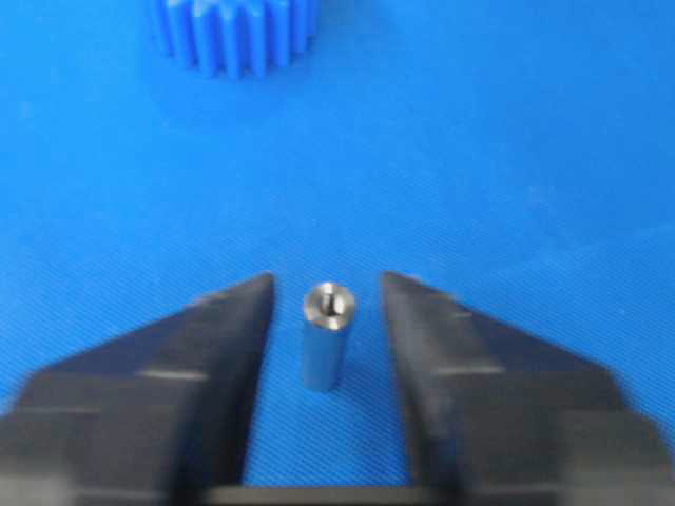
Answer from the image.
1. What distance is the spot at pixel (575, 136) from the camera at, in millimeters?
240 millimeters
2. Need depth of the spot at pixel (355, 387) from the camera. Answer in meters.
0.191 meters
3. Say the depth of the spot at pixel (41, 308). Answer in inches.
7.7 inches
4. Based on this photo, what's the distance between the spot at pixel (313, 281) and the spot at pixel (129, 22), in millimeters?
126 millimeters
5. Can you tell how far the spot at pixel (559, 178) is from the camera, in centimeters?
23.1 centimeters
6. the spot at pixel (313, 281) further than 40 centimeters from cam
No
